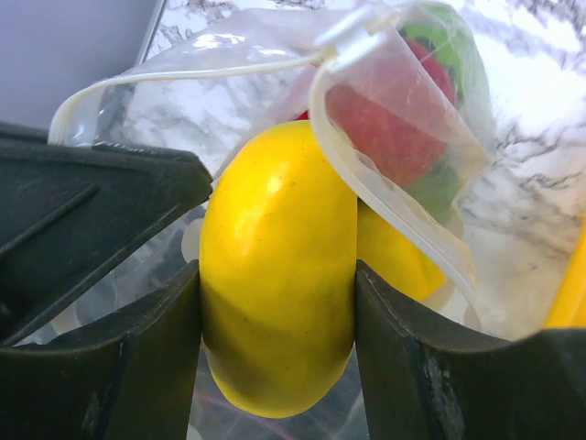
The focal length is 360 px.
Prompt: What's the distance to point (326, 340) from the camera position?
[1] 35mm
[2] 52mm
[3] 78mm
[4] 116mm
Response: 4

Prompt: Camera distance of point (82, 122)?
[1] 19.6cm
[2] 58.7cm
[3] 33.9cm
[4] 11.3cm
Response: 4

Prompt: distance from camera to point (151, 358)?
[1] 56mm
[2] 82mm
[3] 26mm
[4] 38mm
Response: 2

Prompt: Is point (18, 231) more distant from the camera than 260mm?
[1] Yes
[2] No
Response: 2

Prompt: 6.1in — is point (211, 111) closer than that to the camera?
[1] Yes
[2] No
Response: 2

